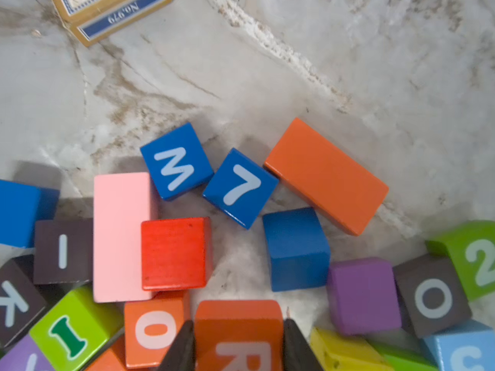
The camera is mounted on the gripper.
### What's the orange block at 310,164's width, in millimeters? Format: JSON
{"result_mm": 31}

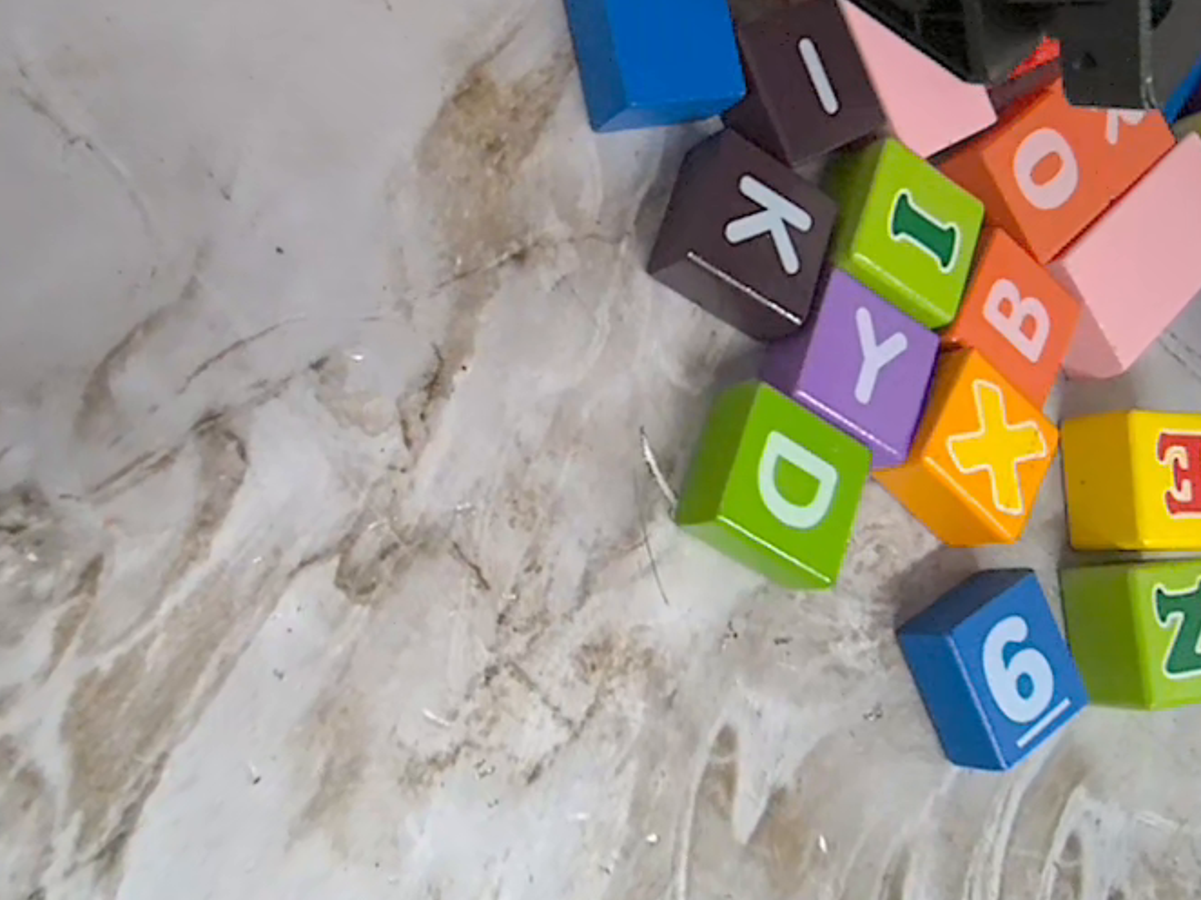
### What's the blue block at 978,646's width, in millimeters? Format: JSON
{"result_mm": 32}

